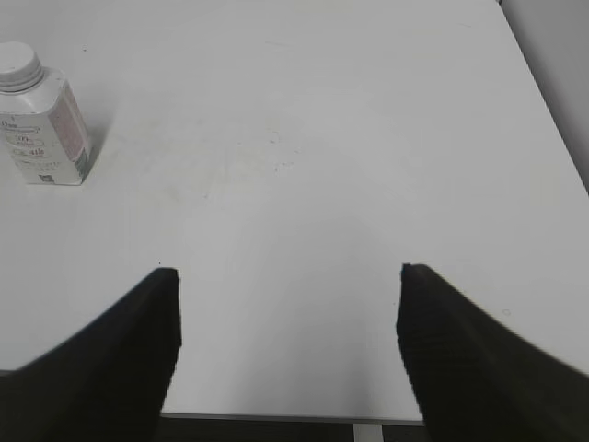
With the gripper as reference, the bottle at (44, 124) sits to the left.
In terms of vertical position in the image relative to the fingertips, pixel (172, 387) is further down.
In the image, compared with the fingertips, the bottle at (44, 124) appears higher.
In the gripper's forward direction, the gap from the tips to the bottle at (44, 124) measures 266 millimetres.
